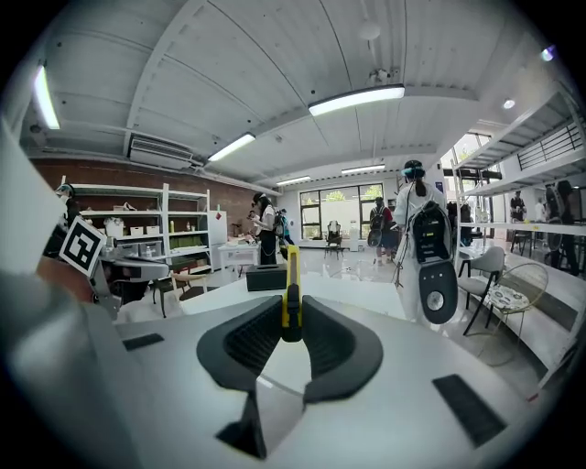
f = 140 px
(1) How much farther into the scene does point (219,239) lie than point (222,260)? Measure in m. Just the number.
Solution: 1.35
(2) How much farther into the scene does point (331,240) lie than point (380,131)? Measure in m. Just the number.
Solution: 1.94
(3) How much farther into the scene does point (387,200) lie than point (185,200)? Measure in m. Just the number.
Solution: 1.16
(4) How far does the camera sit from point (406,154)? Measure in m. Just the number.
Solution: 2.53
